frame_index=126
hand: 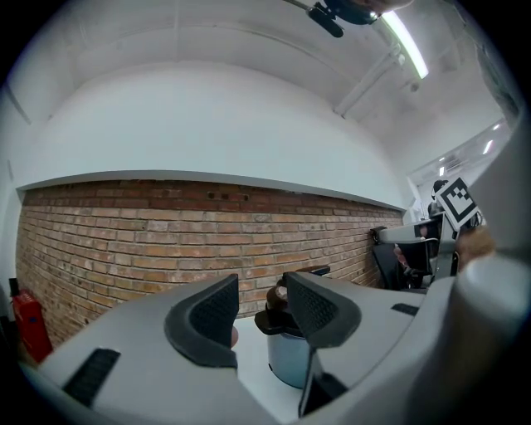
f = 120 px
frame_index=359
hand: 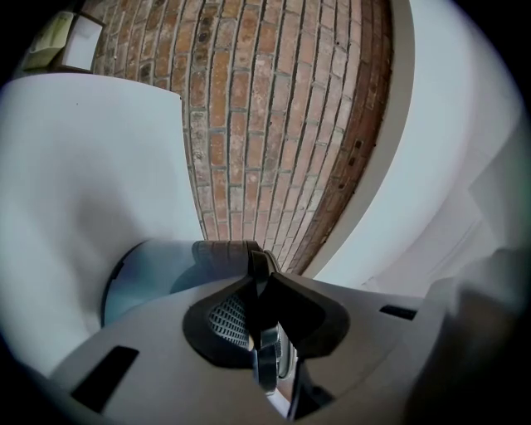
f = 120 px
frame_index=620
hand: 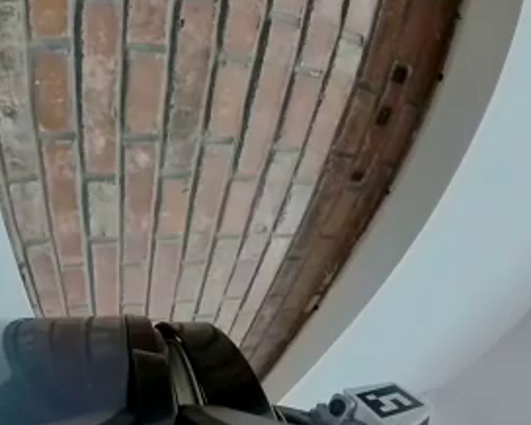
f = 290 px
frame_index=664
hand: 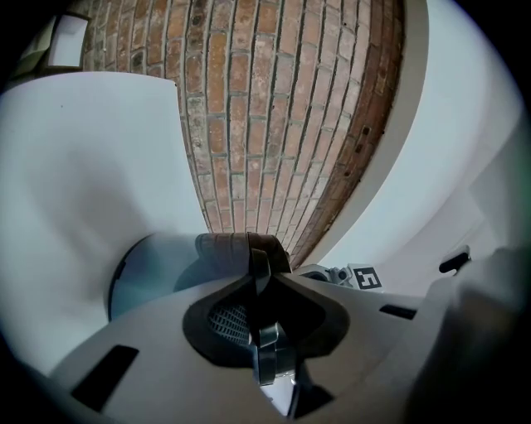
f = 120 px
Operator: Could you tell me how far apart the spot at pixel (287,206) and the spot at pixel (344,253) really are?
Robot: 0.554 meters.
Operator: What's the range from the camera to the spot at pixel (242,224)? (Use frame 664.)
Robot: 0.614 meters.
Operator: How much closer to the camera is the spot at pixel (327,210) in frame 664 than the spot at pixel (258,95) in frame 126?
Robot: 0.225 meters.
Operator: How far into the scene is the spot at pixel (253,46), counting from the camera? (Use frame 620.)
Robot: 0.389 meters.
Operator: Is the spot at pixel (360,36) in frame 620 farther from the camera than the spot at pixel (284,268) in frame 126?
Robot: Nope.
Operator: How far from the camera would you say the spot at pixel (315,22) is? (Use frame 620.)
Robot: 0.407 meters.
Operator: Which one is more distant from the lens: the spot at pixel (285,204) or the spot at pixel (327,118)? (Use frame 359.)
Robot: The spot at pixel (285,204).
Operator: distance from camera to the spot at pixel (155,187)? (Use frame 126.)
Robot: 0.556 meters.
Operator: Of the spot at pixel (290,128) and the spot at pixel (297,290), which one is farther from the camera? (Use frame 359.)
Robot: The spot at pixel (290,128).
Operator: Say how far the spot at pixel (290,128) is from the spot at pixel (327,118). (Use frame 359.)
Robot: 0.138 meters.
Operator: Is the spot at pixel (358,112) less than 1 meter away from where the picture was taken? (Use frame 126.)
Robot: Nope.
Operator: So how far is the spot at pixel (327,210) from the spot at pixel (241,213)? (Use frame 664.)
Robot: 0.441 meters.
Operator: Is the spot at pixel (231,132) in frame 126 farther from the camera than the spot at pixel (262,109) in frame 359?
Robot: Yep.
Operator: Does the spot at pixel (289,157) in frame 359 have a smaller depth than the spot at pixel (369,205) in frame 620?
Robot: Yep.
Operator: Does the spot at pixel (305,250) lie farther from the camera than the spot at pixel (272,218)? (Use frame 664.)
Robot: Yep.
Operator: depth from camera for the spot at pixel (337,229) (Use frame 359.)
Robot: 0.600 meters.
